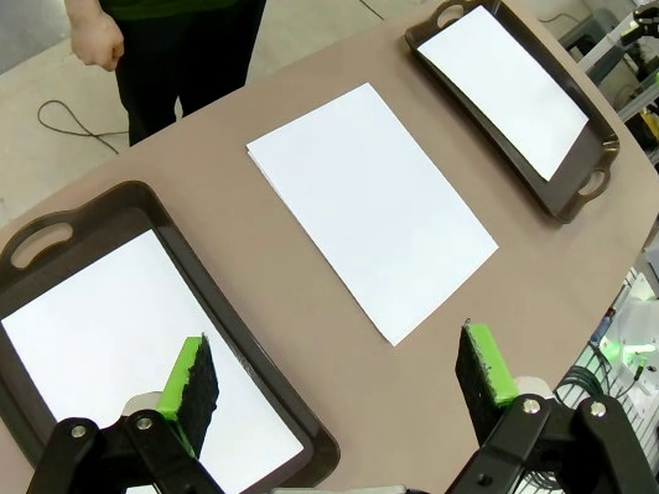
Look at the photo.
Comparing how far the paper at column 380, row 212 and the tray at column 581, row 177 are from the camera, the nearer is the paper.
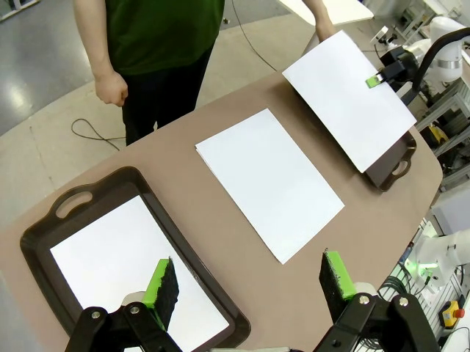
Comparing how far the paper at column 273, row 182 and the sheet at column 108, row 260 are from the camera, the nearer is the sheet.
